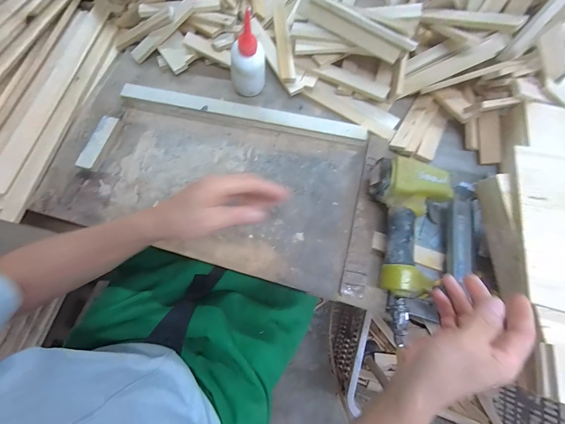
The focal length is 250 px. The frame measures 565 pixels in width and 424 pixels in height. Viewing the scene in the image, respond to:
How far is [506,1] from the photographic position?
1.310 feet

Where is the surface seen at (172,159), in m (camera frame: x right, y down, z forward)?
(-0.197, -0.094, 0.444)

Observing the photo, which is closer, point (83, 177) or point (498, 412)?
point (83, 177)

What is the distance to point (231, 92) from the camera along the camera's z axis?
48.5 centimetres

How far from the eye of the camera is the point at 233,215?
270 mm

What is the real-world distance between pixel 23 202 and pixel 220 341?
408 mm

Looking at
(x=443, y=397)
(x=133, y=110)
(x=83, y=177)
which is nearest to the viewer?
(x=443, y=397)

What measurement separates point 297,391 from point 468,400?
23.99 inches

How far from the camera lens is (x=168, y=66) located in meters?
0.492

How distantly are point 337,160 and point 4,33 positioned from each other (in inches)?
26.40

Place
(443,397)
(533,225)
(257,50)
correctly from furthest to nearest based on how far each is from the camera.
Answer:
(257,50)
(533,225)
(443,397)

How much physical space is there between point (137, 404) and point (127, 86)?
0.511m

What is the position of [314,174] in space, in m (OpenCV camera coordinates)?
(0.057, -0.066, 0.435)

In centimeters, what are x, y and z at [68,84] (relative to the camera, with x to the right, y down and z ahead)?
(-43.0, -25.6, 49.6)

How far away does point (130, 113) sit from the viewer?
1.562ft

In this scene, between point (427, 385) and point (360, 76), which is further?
point (360, 76)

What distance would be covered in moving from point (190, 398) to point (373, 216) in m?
0.356

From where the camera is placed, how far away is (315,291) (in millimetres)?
373

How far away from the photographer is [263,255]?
0.392 m

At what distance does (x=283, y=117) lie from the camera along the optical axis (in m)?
0.455

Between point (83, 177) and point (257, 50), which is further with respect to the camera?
point (83, 177)

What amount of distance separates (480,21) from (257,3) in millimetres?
424

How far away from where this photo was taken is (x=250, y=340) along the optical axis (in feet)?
1.422
